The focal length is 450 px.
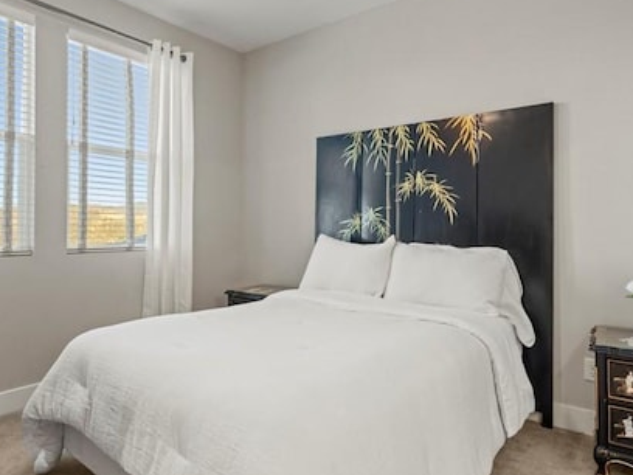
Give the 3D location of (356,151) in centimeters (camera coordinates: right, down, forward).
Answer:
(30, -67, 347)

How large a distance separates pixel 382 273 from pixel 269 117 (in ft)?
6.56

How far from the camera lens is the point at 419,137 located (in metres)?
3.13

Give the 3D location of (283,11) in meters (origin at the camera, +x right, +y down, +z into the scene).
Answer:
(-0.27, -1.78, 3.48)

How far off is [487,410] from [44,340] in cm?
271

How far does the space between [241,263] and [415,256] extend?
2019mm

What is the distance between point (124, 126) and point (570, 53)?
9.93 ft

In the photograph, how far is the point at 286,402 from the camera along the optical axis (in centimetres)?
124

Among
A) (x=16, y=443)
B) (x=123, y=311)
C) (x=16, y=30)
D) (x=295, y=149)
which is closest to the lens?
(x=16, y=443)

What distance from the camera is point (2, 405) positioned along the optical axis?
2.68 metres

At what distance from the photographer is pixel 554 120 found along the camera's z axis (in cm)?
268

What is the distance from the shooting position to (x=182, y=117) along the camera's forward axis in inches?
141

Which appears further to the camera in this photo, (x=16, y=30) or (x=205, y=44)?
(x=205, y=44)

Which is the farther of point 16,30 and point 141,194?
point 141,194

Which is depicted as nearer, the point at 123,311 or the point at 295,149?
the point at 123,311

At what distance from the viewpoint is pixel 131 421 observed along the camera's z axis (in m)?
1.46

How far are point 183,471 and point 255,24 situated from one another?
3457 mm

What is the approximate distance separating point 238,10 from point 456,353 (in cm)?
300

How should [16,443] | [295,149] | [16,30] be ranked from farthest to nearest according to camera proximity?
1. [295,149]
2. [16,30]
3. [16,443]

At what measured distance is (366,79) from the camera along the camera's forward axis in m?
3.47

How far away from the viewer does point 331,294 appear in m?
2.81

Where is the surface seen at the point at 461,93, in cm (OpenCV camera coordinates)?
(96, -96, 302)

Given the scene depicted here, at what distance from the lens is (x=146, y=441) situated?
1.39 meters
